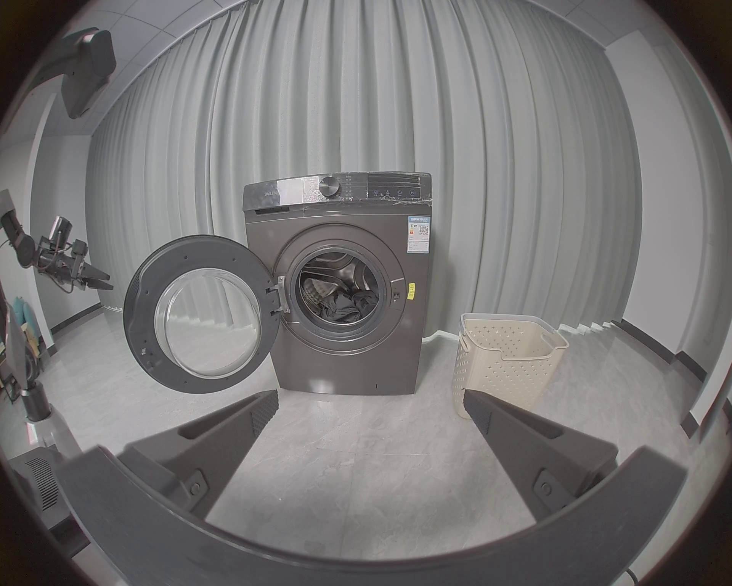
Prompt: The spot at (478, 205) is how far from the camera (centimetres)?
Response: 94.4 centimetres

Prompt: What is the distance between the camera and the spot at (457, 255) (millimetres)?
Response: 1080 millimetres

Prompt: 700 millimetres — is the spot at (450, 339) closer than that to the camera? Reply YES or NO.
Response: NO

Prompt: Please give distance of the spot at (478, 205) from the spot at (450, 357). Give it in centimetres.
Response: 85.3 centimetres

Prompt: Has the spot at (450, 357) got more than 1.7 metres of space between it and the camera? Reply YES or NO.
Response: NO

